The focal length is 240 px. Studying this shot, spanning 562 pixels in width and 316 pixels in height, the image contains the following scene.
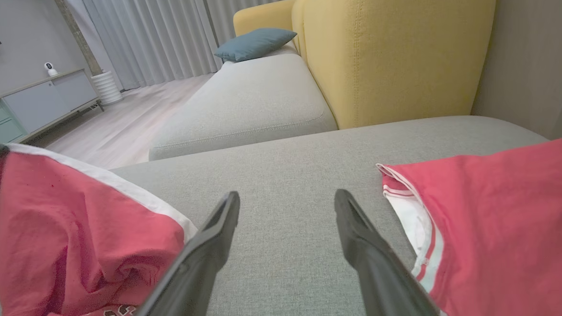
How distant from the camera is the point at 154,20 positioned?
339.1 centimetres

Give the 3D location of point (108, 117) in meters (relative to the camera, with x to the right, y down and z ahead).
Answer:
(-1.829, -0.434, 2.527)

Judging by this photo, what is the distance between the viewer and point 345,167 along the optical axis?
33.9 cm

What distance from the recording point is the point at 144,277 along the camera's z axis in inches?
7.59

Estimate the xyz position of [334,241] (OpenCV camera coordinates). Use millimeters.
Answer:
(55, 85, 234)

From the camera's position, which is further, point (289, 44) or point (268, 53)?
point (289, 44)

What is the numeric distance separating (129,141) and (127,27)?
261.5 centimetres

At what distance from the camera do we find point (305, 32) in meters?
1.368

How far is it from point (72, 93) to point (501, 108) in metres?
3.355

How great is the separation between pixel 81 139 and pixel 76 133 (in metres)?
0.292

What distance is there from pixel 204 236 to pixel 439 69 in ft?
1.977

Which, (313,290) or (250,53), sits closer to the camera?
(313,290)

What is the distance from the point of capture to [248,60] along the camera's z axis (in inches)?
63.82

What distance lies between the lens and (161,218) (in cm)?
23.0

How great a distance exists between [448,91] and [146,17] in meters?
4.025

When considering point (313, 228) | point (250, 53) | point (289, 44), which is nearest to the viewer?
point (313, 228)

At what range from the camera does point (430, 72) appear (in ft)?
1.675

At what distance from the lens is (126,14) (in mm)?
3352

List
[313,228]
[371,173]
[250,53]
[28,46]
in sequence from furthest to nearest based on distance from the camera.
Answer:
1. [28,46]
2. [250,53]
3. [371,173]
4. [313,228]

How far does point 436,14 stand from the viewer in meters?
0.458

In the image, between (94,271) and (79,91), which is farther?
(79,91)

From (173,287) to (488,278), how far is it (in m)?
0.206

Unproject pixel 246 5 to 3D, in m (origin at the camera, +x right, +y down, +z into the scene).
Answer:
(-0.462, -2.040, 3.322)
